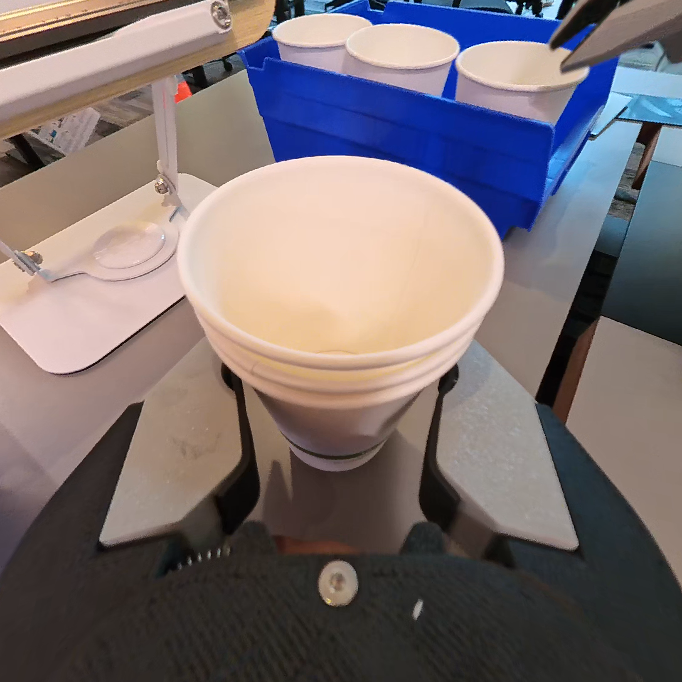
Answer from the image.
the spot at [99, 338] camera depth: 25 cm.
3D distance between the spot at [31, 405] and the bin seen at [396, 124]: 34 cm.
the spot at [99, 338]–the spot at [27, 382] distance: 5 cm.
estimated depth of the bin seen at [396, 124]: 27 cm.
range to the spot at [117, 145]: 43 cm.
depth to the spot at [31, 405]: 23 cm.
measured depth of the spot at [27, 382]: 24 cm.
